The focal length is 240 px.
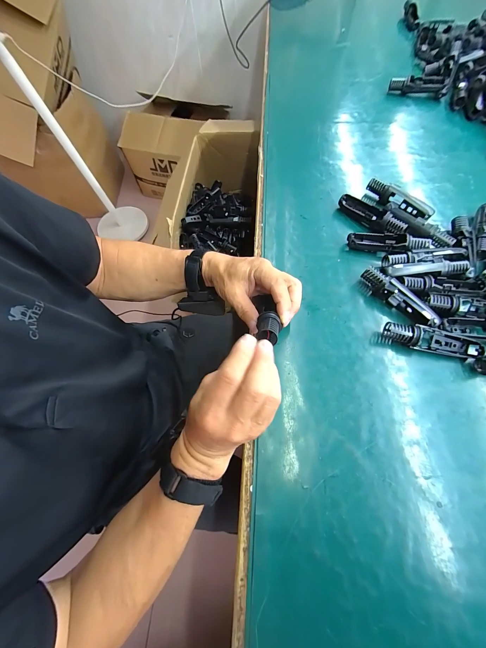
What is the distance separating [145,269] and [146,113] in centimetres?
145.5

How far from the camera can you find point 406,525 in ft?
0.87

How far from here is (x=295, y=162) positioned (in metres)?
0.54

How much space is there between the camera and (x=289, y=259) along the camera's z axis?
1.358 ft

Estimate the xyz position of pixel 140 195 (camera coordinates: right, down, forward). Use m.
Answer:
(-0.683, -0.859, 1.630)

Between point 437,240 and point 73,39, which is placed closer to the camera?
point 437,240

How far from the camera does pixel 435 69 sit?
1.930 feet

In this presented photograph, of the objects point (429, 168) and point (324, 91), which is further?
point (324, 91)

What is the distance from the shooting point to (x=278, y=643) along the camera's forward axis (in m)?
0.23

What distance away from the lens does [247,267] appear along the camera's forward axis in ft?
1.03

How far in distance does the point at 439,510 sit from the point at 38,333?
1.467 feet

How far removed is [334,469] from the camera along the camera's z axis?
0.29m

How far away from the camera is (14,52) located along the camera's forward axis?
794 millimetres

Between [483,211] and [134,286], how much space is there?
2.011ft

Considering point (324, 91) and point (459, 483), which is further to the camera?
point (324, 91)

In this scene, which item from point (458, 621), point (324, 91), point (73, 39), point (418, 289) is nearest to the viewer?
point (458, 621)

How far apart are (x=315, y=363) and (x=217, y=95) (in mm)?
1776

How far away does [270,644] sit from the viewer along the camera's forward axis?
23.2cm

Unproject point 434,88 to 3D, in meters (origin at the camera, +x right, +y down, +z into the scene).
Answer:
(0.450, -0.554, 0.574)

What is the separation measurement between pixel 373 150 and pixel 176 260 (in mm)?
492

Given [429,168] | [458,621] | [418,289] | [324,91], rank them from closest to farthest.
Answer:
1. [458,621]
2. [418,289]
3. [429,168]
4. [324,91]

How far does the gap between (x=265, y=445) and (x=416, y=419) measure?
0.631 ft

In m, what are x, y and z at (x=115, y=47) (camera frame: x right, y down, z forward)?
(-0.640, -1.390, 1.225)
